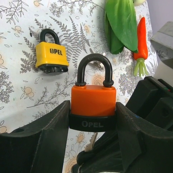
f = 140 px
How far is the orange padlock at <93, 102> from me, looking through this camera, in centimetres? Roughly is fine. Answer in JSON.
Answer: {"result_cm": 13}
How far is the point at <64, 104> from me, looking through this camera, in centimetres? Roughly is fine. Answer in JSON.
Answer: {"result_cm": 13}
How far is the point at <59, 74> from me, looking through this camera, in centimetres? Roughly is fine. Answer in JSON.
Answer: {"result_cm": 25}
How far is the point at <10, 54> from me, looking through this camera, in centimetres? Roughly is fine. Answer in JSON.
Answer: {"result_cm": 20}
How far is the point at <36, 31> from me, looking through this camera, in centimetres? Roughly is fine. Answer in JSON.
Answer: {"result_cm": 23}
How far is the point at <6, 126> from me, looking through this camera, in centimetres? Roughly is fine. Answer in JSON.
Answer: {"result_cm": 19}
